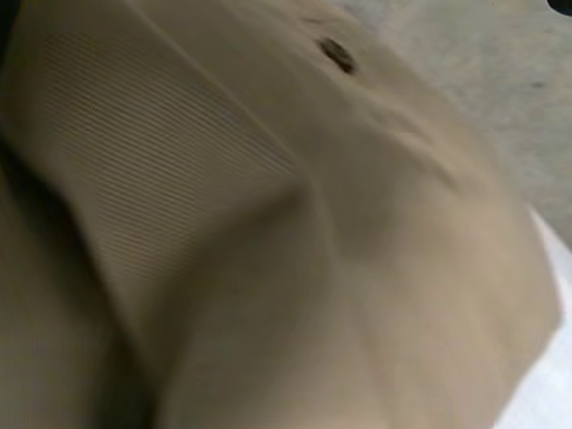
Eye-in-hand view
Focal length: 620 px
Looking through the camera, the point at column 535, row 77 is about 72.5 cm away.
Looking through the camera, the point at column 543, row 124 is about 71.0 cm away.
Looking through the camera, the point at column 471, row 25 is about 79.0 cm away.
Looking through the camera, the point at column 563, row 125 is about 69.5 cm away.
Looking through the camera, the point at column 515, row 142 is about 72.9 cm away.
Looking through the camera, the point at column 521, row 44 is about 74.1 cm away.
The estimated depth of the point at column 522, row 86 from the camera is 73.3 cm.
